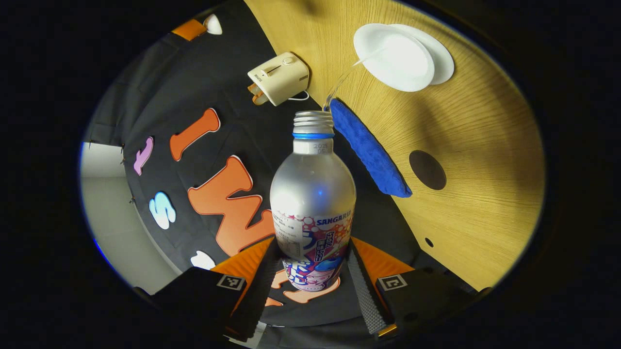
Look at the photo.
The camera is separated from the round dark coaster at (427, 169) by 21.4 cm.
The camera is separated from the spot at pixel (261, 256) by 10.2 cm.
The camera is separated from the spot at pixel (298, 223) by 9.2 cm.
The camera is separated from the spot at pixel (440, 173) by 18.4 cm.
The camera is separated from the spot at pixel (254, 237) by 49.6 cm.
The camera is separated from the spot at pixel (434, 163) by 18.7 cm.
